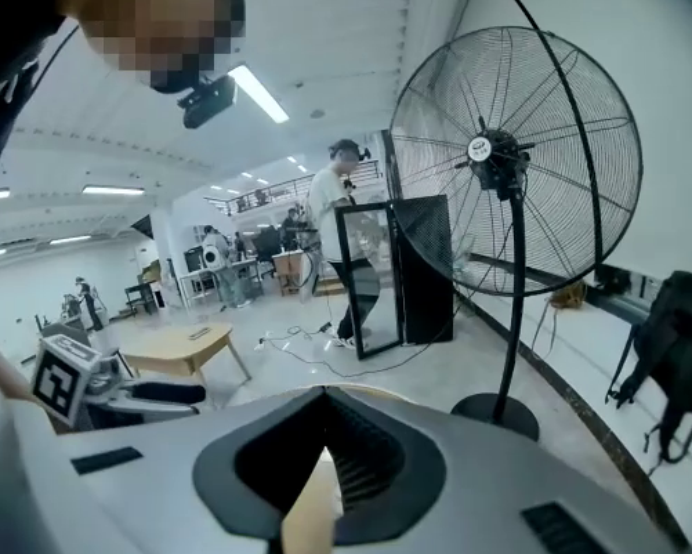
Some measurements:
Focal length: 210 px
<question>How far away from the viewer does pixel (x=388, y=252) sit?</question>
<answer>The picture puts pixel (x=388, y=252) at a depth of 1.43m.</answer>
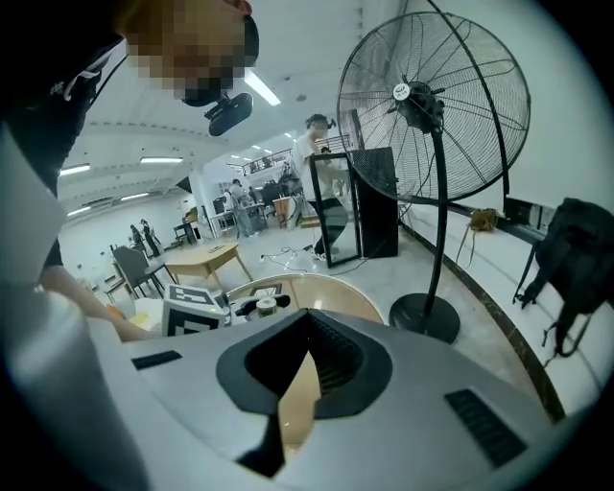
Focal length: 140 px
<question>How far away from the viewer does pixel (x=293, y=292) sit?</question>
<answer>The picture puts pixel (x=293, y=292) at a depth of 0.51m.</answer>
